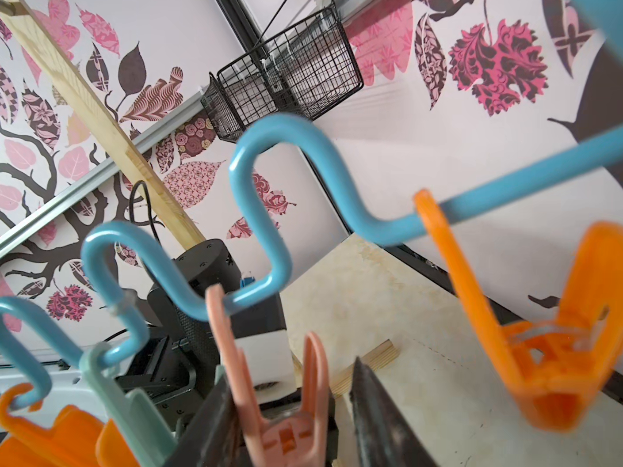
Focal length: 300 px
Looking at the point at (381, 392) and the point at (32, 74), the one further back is the point at (32, 74).
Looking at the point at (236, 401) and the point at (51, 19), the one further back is the point at (51, 19).
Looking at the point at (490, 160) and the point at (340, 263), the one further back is the point at (340, 263).
